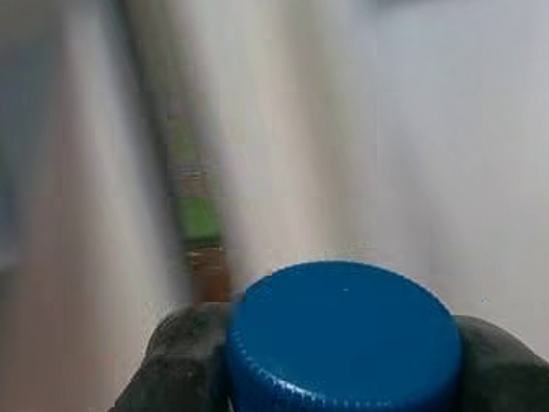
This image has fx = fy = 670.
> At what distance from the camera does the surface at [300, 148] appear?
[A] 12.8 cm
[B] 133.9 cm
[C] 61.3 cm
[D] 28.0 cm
D
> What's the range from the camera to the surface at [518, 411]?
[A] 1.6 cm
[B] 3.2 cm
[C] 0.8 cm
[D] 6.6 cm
D
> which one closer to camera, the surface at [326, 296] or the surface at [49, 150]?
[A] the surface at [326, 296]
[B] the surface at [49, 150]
A
